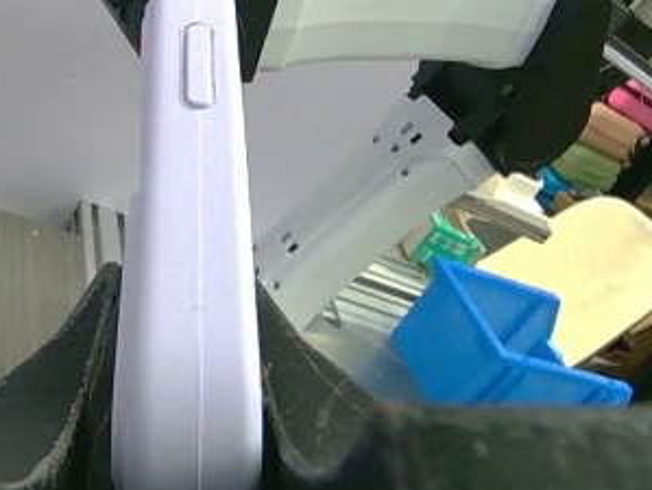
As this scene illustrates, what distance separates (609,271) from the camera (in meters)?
2.182

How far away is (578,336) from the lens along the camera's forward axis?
2145 mm

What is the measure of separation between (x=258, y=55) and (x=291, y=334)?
29.5 centimetres

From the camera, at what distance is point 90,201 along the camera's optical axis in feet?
2.828

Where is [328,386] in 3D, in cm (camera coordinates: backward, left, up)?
(-9.3, 0.0, -1.5)

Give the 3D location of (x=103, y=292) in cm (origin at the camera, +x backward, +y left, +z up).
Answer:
(-12.2, 3.2, -0.7)

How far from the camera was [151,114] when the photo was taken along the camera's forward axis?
99 millimetres

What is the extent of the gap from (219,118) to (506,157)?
0.449m

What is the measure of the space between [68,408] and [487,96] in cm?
45.9

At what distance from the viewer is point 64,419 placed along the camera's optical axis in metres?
0.079

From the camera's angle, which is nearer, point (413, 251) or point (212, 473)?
point (212, 473)

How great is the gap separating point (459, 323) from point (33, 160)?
464mm

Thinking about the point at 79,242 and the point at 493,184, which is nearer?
the point at 79,242

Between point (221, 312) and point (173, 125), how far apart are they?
27 mm

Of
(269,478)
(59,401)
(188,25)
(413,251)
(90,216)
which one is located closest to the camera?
(269,478)

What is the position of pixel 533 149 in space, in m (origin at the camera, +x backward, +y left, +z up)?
(-0.536, -0.123, 0.059)

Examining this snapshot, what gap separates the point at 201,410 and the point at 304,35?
34.2 cm

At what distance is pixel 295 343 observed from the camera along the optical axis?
107 millimetres

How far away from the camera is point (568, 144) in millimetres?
545

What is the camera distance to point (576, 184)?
4668 millimetres

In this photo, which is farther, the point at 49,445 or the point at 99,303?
the point at 99,303

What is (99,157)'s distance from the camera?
0.832 m

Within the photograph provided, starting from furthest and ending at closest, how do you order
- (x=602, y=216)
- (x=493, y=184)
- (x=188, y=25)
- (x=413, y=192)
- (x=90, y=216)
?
(x=602, y=216)
(x=493, y=184)
(x=90, y=216)
(x=413, y=192)
(x=188, y=25)
